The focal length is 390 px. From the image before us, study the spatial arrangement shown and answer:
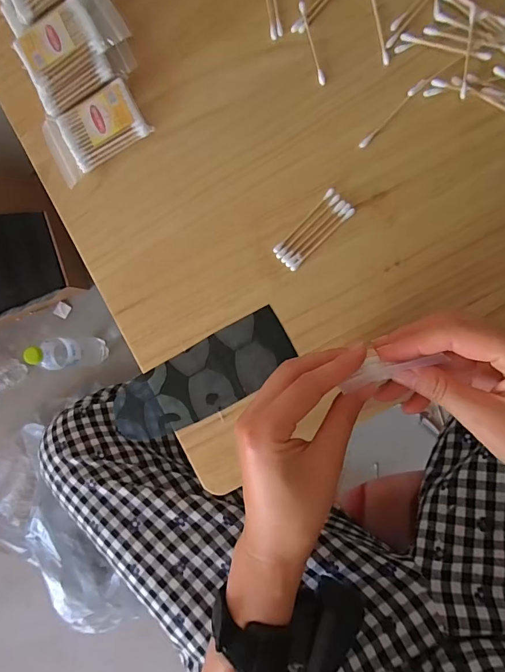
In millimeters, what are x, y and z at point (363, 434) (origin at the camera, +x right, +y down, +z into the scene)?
(243, 216, 871)

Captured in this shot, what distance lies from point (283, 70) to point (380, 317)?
0.759 ft

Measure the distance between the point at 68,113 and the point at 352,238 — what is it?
0.914ft

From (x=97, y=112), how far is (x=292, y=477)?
1.121 ft

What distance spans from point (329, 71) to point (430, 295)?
0.683 ft

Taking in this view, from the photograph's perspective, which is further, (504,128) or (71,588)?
(71,588)

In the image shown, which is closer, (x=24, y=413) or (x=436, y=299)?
(x=436, y=299)

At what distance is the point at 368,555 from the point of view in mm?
328

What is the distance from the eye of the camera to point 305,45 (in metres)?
0.334

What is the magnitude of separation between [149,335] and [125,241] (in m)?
0.091

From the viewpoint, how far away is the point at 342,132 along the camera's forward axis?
33.3 centimetres

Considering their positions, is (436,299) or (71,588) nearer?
(436,299)

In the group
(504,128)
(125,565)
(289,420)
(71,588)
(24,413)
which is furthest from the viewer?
(24,413)

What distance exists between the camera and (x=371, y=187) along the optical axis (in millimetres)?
333

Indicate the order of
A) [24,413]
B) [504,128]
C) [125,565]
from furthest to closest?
[24,413], [125,565], [504,128]

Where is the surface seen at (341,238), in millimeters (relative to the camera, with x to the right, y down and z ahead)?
(74, -82, 331)

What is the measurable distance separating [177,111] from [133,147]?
0.169ft

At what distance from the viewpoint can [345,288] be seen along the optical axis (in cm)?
33.2

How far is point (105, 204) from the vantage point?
0.359 meters

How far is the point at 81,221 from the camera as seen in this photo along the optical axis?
1.188 ft

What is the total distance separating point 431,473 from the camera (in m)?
0.384

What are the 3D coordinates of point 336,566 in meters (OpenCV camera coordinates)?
(0.068, 0.188, 0.324)

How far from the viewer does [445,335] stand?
226mm
